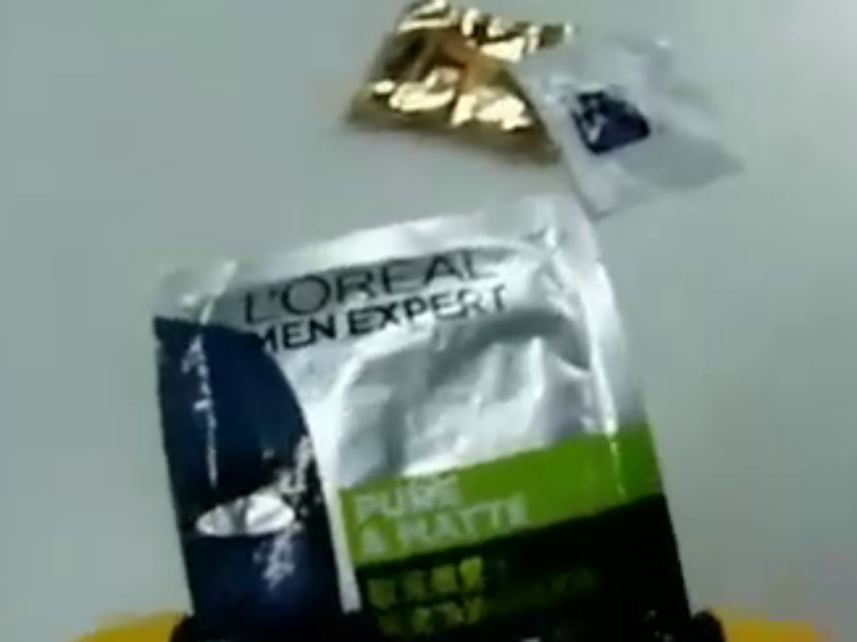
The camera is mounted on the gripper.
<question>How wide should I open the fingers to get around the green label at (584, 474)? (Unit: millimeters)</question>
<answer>18 mm.</answer>
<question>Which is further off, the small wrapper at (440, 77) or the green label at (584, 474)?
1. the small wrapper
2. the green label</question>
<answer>1</answer>
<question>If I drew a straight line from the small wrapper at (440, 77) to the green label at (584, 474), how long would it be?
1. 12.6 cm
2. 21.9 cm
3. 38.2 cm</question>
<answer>1</answer>
